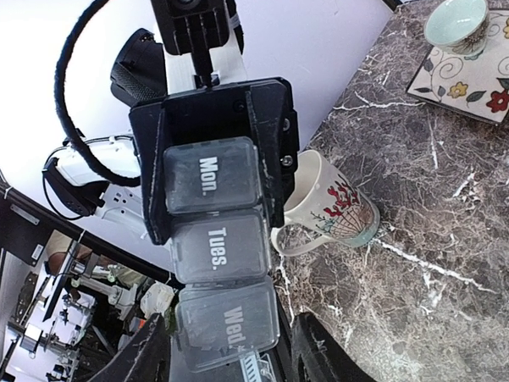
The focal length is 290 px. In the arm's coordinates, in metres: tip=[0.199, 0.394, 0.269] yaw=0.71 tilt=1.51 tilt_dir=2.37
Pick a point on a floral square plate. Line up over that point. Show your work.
Floral square plate: pixel (470, 85)
Where the gripper would land: (456, 371)
Gap right in the picture: about 0.237 m
Gap up in the picture: about 0.271 m
Picture right, in the arm's axes = (cos(yaw), sin(yaw)) = (cos(0.71), sin(0.71)) = (0.758, 0.652)
Picture up, in the arm's axes = (-sin(yaw), cos(yaw)) = (-0.652, 0.758)
Move = gap right * picture right + gap up * picture up = 0.237 * (0.758, 0.652) + 0.271 * (-0.652, 0.758) = (0.003, 0.360) m
New position = tip + move = (0.199, 0.394) + (0.003, 0.360) = (0.202, 0.754) m
Distance to move = sqrt(0.003^2 + 0.360^2) = 0.360 m
Lined up already (within 0.02 m)? 0.360 >= 0.02, so no
